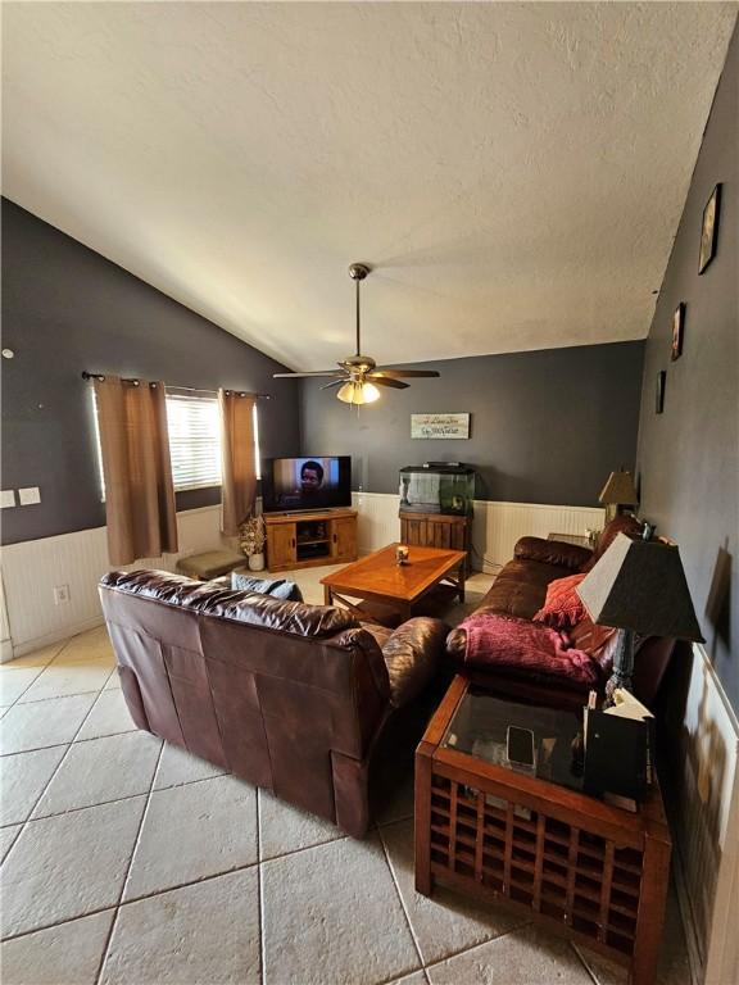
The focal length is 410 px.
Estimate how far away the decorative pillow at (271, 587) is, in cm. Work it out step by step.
Opposite edges: (229, 580), (301, 592)
Physical size: about 34.8 cm
Size in the image = sqrt((301 - 229)^2 + (592 - 580)^2) = 73 px
Depth = focal length * physical size / size in the image = 410 * 34.8 / 73 = 195.5 cm
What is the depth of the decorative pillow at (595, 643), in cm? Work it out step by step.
Opposite edges: (571, 631), (611, 663)
Physical size: about 20.0 cm
Size in the image = sqrt((611 - 571)^2 + (663 - 631)^2) = 51 px
Depth = focal length * physical size / size in the image = 410 * 20.0 / 51 = 160.8 cm
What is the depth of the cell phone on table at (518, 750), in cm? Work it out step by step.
Opposite edges: (520, 726), (521, 768)
Physical size: about 12.7 cm
Size in the image = sqrt((521 - 520)^2 + (768 - 726)^2) = 42 px
Depth = focal length * physical size / size in the image = 410 * 12.7 / 42 = 124.0 cm
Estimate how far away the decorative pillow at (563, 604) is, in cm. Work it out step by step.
Opposite edges: (567, 575), (567, 629)
Physical size: about 27.1 cm
Size in the image = 629 - 575 = 54 px
Depth = focal length * physical size / size in the image = 410 * 27.1 / 54 = 205.8 cm
